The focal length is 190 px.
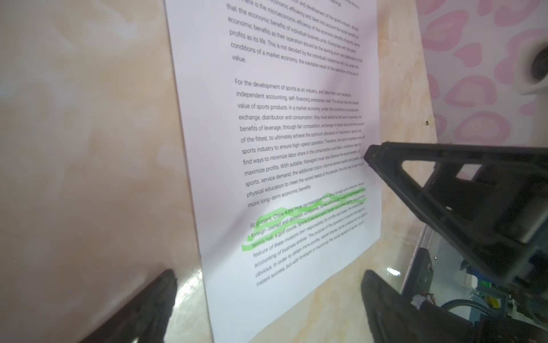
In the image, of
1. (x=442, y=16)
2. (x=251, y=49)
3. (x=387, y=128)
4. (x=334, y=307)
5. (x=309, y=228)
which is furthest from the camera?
(x=442, y=16)

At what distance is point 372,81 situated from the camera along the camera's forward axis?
204 mm

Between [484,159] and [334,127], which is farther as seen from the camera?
[334,127]

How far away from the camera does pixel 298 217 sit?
14.8cm

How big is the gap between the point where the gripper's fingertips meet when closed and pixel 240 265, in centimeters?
3.1

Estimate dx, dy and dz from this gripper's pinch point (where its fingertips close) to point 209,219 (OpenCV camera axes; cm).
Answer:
(-3.2, -2.5, 1.3)

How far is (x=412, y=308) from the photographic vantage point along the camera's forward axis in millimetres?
67

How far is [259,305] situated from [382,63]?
0.834 feet

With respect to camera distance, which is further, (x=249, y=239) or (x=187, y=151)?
(x=249, y=239)

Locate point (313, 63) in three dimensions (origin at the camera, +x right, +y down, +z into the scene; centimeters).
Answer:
(3.6, -7.9, 15.0)

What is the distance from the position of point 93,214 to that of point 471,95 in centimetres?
52.2

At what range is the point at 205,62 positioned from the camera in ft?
0.334

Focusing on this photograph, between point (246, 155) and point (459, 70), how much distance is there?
426 millimetres

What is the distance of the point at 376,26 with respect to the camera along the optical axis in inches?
8.03

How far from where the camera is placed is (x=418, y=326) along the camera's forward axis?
2.37 inches

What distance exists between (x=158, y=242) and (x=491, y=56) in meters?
0.489

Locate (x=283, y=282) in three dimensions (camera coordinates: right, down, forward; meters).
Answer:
(0.012, 0.077, 0.142)

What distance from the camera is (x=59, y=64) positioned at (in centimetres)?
7.1

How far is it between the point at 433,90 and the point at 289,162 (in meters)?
0.398

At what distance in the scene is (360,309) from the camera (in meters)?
0.212

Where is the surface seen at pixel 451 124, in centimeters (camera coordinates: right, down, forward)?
(36.8, -8.7, 38.1)

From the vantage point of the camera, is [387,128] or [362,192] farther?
[387,128]

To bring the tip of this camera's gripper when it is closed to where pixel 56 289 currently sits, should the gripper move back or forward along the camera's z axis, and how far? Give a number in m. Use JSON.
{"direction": "back", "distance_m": 0.021}

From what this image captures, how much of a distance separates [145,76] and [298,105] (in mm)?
97

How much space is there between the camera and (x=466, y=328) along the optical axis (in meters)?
0.237

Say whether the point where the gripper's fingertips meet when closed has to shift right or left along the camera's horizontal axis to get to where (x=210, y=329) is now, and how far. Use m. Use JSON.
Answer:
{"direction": "left", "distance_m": 0.032}

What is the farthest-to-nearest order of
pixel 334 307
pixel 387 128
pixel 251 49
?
pixel 387 128 → pixel 334 307 → pixel 251 49
